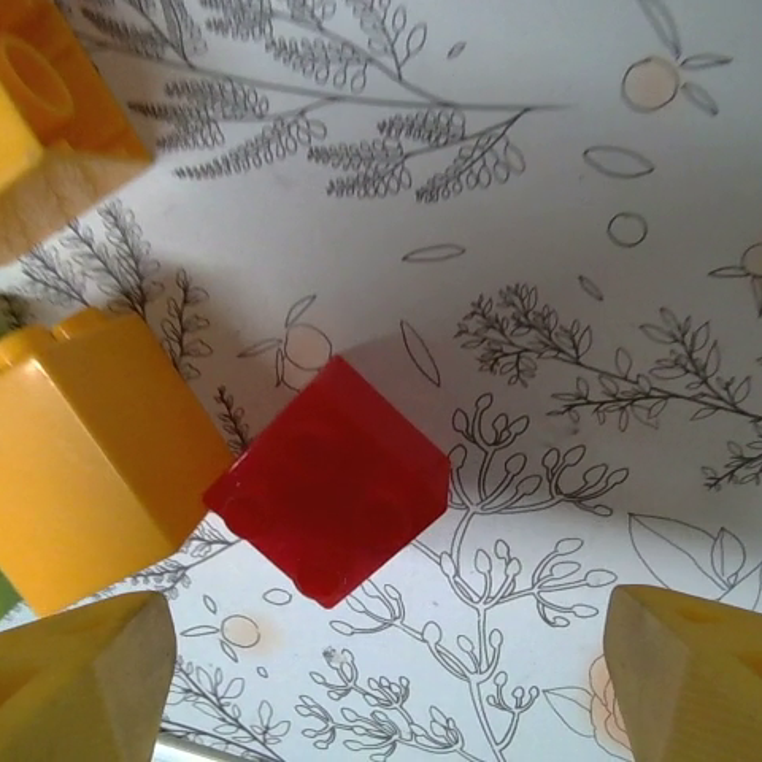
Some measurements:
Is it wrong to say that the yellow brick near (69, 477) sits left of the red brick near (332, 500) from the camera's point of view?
No.
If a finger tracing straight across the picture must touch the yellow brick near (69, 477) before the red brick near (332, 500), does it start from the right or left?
Left.
